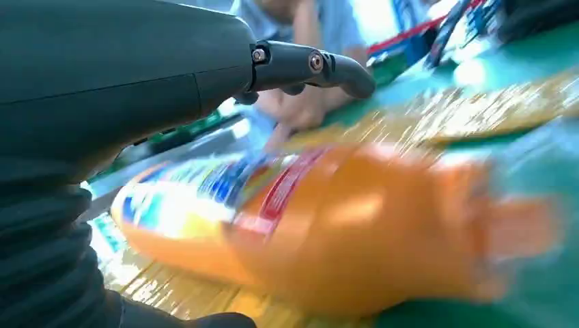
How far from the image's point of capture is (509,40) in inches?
22.93

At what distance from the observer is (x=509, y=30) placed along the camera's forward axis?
56.9 centimetres
